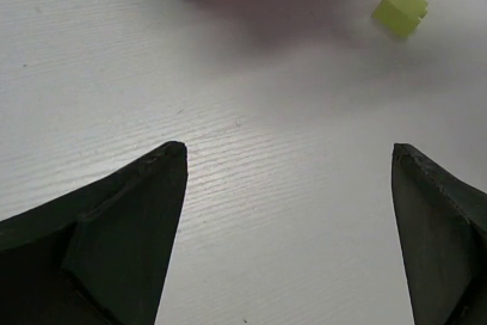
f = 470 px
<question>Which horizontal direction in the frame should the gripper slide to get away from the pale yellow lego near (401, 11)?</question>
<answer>Left</answer>
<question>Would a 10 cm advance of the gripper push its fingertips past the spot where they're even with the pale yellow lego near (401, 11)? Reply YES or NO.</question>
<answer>NO</answer>
